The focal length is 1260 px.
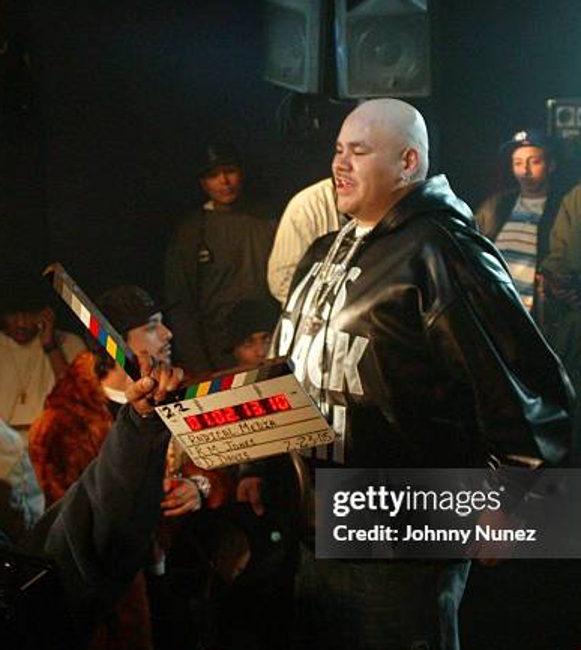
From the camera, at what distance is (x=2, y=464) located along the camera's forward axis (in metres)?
3.30

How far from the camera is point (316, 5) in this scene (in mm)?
3129

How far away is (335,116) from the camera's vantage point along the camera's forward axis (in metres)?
3.12

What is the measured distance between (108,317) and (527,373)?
1054 millimetres

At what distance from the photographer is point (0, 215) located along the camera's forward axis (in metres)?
3.23

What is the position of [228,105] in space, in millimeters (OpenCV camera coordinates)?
(-155, -550, 3174)

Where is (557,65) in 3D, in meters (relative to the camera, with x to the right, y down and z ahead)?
(0.65, -0.63, 3.07)

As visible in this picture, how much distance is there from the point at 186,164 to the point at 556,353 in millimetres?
1034

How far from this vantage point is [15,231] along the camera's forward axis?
3228mm

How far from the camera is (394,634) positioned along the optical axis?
2.99 meters

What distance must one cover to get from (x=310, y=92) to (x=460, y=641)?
55.1 inches

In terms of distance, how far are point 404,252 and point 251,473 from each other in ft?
2.27

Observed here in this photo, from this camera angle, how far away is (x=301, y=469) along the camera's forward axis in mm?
3064

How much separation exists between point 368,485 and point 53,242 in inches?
39.7

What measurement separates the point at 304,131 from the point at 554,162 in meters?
0.62

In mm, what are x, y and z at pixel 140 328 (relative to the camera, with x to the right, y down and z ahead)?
(-384, 8, 3213)

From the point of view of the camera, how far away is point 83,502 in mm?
2877

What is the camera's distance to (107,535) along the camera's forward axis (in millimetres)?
2891
